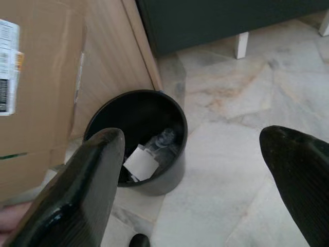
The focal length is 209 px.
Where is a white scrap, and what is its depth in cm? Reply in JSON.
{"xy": [140, 162], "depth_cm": 70.8}
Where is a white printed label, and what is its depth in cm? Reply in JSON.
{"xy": [7, 66], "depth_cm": 21.9}
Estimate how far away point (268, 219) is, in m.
0.633
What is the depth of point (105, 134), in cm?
8.4
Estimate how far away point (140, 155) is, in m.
0.716
